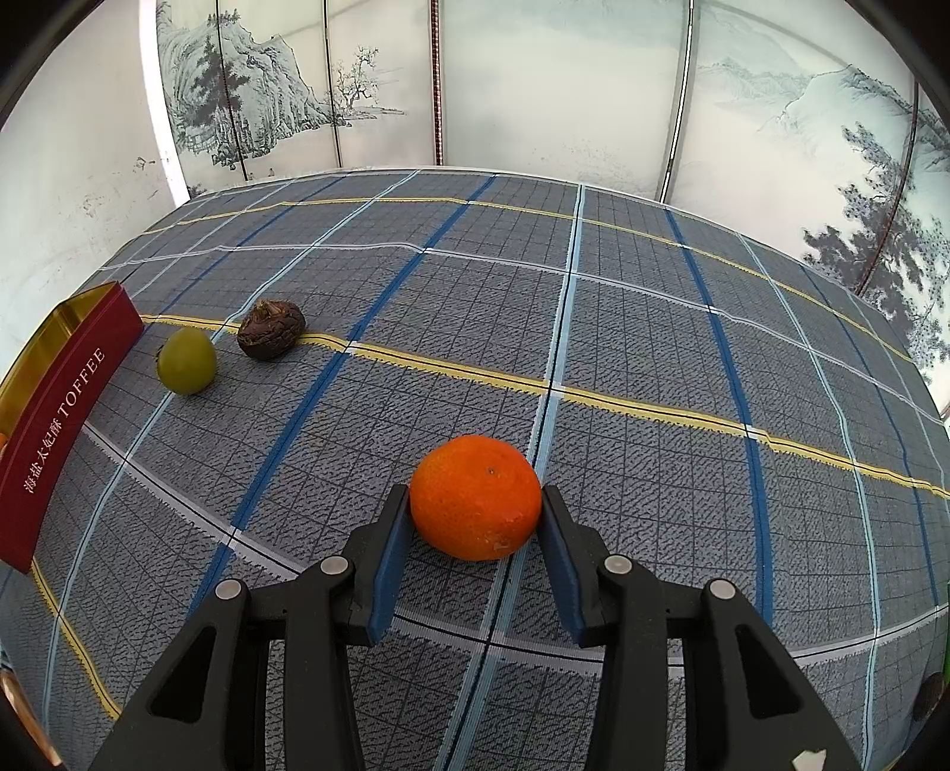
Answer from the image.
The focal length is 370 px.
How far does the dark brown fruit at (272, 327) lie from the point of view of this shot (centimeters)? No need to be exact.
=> approx. 16 cm
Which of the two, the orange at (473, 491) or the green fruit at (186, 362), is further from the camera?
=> the green fruit
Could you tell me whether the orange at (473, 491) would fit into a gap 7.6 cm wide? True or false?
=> true
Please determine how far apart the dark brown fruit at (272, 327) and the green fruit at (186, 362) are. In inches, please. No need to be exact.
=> approx. 2 in
